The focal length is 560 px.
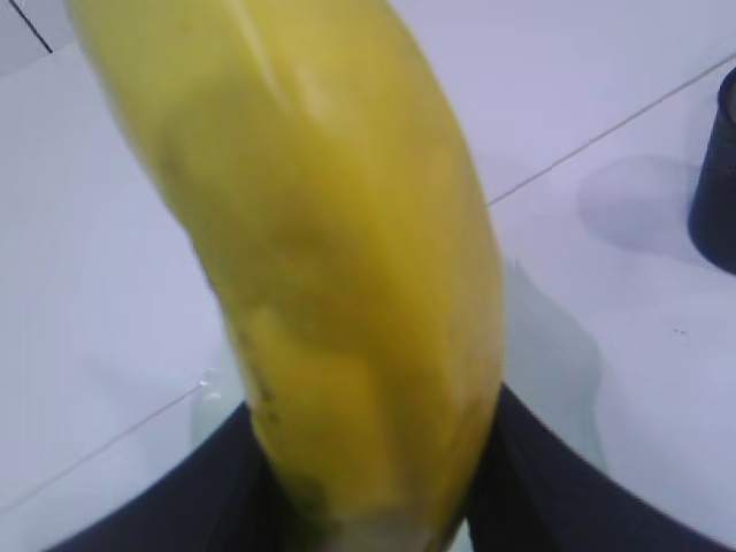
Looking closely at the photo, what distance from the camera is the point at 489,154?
44.4 centimetres

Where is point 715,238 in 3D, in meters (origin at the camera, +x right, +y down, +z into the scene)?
(0.201, -0.011, 0.331)

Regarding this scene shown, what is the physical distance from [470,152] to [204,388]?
266 millimetres

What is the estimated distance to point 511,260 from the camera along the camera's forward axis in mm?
381

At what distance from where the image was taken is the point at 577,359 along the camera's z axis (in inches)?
12.96

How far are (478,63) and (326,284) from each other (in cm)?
49.2

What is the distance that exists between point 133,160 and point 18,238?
0.408 feet

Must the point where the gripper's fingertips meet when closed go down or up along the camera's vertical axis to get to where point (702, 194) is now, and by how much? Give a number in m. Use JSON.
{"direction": "up", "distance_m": 0.068}

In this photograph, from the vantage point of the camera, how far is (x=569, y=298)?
35.4 cm

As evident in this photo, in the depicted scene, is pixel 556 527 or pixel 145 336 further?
pixel 145 336

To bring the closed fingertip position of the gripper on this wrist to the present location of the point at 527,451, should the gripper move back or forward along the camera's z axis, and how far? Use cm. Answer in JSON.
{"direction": "back", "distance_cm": 3.6}

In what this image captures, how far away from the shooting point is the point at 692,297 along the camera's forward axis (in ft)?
1.099

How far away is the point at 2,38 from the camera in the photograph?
721 mm

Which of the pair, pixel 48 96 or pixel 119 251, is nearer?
pixel 119 251

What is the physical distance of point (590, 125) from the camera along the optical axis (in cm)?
43.7

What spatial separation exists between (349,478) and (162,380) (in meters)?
0.348

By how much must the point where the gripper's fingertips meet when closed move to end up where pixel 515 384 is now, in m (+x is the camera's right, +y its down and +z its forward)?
(0.083, 0.042, 0.208)

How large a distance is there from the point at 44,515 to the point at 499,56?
1.622 ft

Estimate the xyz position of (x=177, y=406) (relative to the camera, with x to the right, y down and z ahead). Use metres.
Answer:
(-0.127, 0.099, 0.378)

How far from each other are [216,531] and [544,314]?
313 millimetres

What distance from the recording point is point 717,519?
0.266 meters

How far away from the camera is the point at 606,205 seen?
1.276 feet

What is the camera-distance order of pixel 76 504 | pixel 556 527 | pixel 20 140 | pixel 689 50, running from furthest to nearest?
pixel 20 140 → pixel 689 50 → pixel 76 504 → pixel 556 527

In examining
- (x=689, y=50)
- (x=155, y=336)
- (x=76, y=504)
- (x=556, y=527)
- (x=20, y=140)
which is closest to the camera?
(x=556, y=527)

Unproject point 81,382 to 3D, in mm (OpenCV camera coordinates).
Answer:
(-207, 90, 410)

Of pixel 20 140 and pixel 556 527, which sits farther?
pixel 20 140

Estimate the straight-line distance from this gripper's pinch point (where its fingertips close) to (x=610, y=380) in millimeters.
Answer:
240
